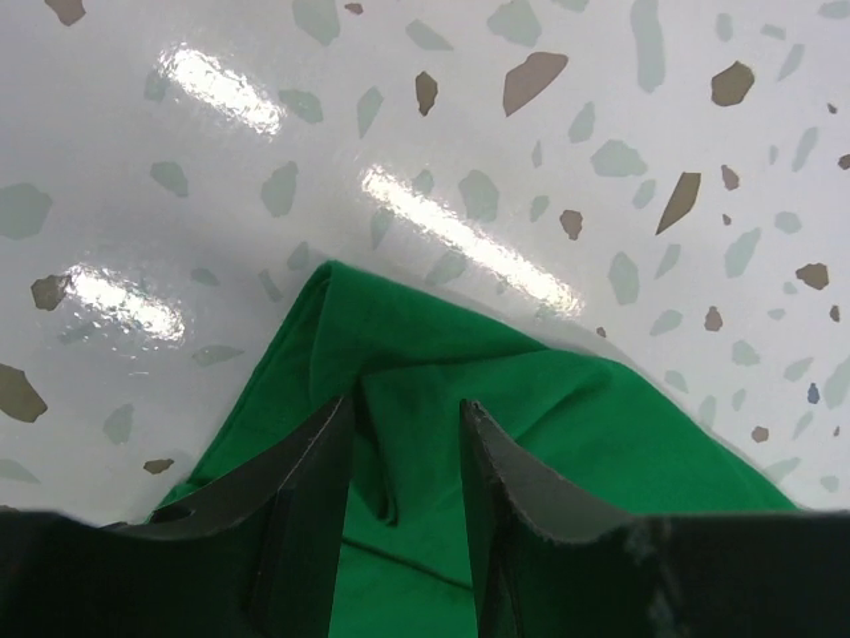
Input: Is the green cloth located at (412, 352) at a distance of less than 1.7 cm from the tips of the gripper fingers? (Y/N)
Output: N.
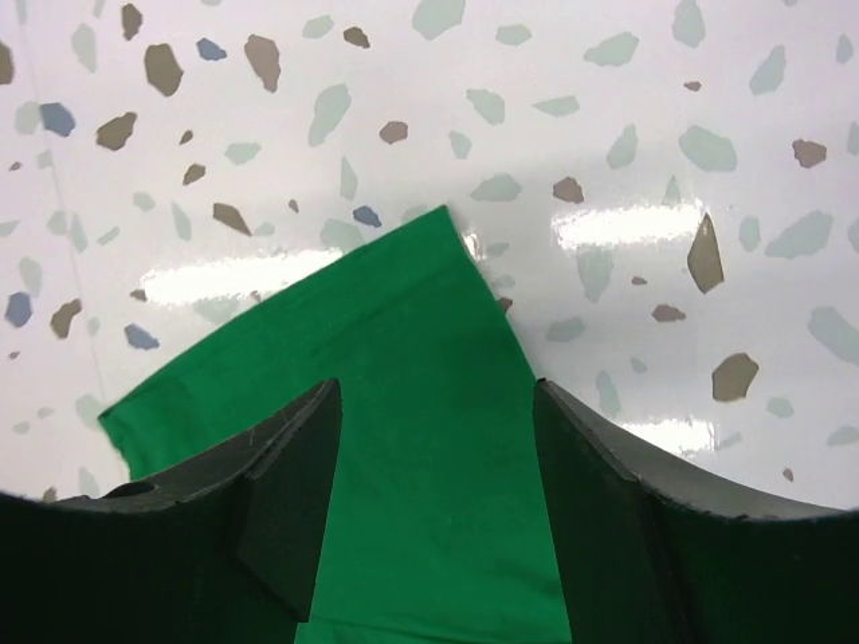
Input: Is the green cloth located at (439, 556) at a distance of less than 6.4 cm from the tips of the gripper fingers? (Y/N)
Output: N.
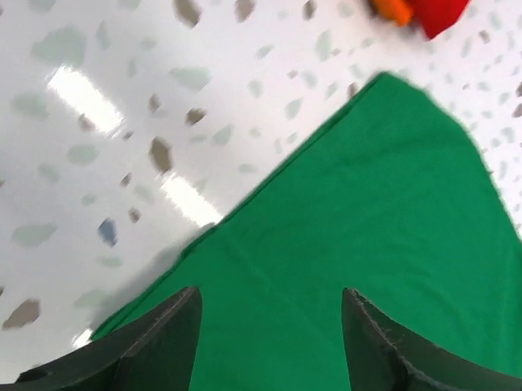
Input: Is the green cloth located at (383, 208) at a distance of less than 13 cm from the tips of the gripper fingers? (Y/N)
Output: N.
